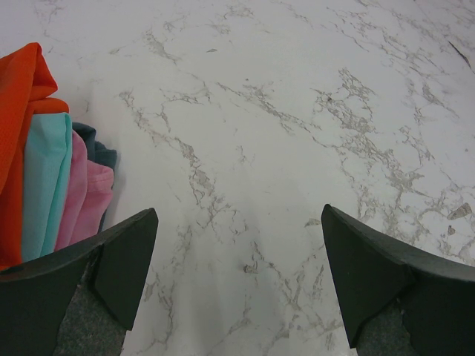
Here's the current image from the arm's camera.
Question: How far is the marble at (249, 114) from the end effector fingertips?
Answer: 16.0cm

Question: gap between jaw tips and the teal shirt at (48, 148)?
Answer: 12.3cm

